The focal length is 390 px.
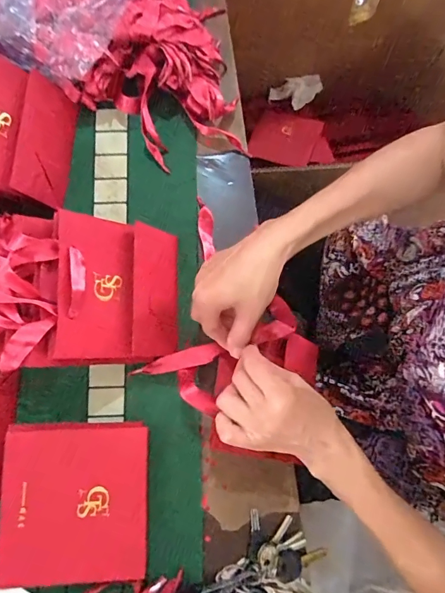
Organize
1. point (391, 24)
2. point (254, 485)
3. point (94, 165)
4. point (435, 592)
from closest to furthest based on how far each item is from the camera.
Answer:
point (435, 592) → point (254, 485) → point (94, 165) → point (391, 24)

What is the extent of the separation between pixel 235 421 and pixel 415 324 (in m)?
0.203

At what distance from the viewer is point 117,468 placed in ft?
1.297

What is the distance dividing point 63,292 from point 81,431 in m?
0.150

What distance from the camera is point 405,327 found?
0.400 meters

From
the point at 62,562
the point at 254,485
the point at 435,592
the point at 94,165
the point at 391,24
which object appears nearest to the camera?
the point at 435,592

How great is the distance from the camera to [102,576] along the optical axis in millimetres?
364

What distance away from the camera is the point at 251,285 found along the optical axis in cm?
34.6

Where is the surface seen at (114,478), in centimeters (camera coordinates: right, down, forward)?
(-11.0, 18.5, 39.3)

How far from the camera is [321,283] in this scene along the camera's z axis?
581 mm

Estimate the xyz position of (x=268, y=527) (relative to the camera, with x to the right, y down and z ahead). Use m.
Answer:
(0.049, 0.246, 0.411)

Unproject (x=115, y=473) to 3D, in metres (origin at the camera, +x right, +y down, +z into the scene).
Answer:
(-0.109, 0.180, 0.394)

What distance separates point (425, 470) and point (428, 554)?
0.265ft

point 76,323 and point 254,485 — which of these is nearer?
point 76,323

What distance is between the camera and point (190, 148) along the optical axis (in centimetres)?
48.1

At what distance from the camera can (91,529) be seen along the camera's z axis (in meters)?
0.376

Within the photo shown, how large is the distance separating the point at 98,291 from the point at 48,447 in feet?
0.551

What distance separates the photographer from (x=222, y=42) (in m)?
0.518

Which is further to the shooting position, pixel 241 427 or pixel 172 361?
pixel 172 361

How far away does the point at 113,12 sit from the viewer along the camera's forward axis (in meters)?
0.412

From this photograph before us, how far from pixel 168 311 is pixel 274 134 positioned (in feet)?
1.993

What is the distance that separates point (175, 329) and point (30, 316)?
0.143 meters
